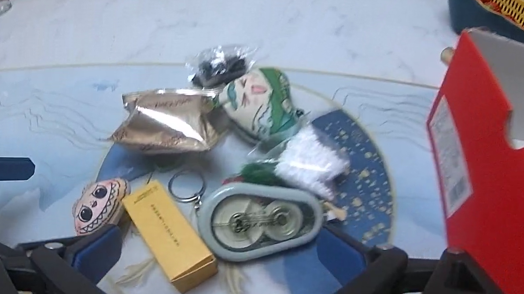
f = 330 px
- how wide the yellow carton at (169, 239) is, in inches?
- 1.2 inches
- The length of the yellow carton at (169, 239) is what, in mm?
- 76 millimeters
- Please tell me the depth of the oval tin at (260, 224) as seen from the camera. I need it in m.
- 0.208 meters
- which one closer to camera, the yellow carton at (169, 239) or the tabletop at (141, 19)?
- The yellow carton
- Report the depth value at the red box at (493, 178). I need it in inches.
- 5.9 inches
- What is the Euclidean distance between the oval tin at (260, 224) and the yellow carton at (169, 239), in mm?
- 59 millimeters
